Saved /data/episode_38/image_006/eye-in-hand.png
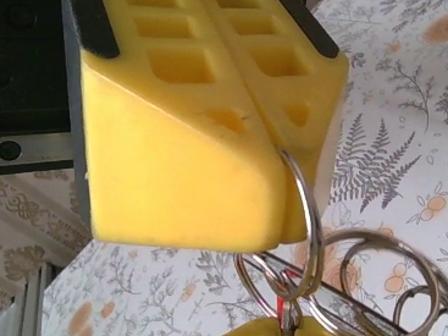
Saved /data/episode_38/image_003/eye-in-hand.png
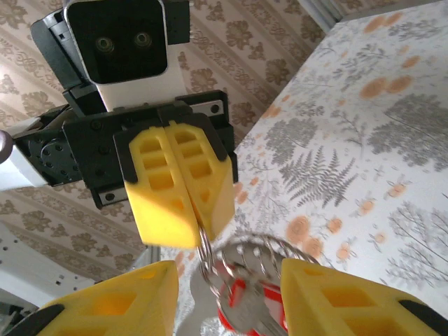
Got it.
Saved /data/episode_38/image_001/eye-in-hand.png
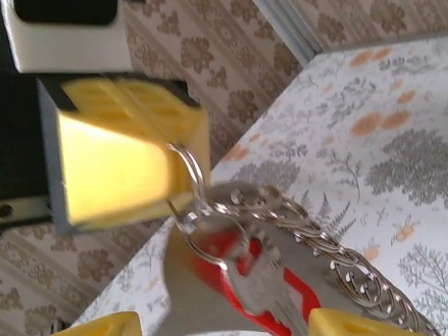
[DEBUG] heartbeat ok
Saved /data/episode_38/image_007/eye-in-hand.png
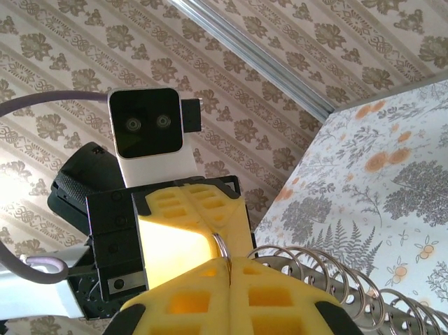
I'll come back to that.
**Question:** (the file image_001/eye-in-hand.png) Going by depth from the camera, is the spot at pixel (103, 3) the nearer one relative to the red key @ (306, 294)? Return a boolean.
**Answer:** false

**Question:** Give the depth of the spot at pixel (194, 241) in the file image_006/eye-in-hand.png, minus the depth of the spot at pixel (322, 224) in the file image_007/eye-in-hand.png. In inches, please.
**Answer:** -15.3 inches

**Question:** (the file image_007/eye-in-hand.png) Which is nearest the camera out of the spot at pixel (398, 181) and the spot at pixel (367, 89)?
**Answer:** the spot at pixel (398, 181)

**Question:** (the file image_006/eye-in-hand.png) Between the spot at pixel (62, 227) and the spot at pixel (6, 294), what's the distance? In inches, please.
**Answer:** 5.3 inches

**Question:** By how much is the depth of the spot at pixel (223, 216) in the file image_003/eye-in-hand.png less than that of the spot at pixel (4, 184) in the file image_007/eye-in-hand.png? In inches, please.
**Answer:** 20.6 inches

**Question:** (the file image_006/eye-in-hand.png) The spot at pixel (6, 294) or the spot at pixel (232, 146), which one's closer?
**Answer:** the spot at pixel (232, 146)

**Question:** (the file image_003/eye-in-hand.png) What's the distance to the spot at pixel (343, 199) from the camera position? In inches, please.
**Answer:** 13.2 inches

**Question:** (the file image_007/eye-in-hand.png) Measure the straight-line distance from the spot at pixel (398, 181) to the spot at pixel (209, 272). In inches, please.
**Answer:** 15.2 inches

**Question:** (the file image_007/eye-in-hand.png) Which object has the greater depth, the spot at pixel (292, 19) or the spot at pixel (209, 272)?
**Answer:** the spot at pixel (292, 19)

